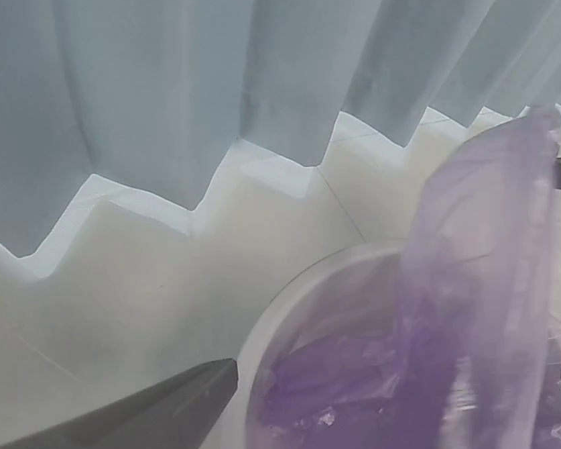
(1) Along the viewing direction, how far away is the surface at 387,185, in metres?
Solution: It's roughly 0.560 metres from the lens.
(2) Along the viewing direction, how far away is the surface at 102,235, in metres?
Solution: It's roughly 0.449 metres from the lens.
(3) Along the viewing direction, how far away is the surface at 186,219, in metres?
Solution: It's roughly 0.478 metres from the lens.
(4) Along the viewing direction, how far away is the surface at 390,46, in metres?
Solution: It's roughly 0.441 metres from the lens.
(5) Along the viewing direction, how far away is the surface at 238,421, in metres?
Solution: It's roughly 0.149 metres from the lens.
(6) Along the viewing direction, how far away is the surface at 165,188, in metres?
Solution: It's roughly 0.429 metres from the lens.
